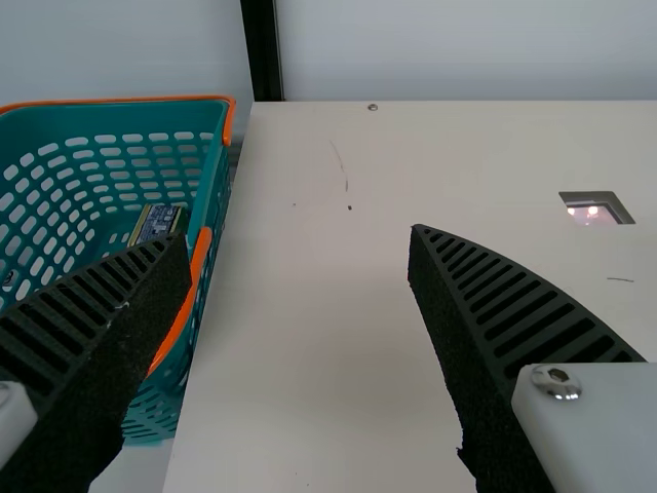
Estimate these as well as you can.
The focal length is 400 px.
Q1. From where this photo was taken, how far away is the bench seen at (329, 358) in cm?
A1. 30.9

Q2. the depth at point (330, 319) in cm?
A2. 33.2

Q3. How much distance separates the camera from the labelled container seen at (160, 224) in cm?
A3. 51.4

Q4. Estimate the distance between the camera and the basket seen at (114, 110). Measure in cm.
A4. 47.7

Q5. Work out how far point (52, 190) is from the camera's viewpoint. Measure in cm.
A5. 48.1

Q6. How far does point (129, 336) sit from the basket seen at (114, 110) in cm?
A6. 47.1

Q7. Of point (611, 199) and point (129, 336), which lies nearer to the camera?
A7. point (129, 336)

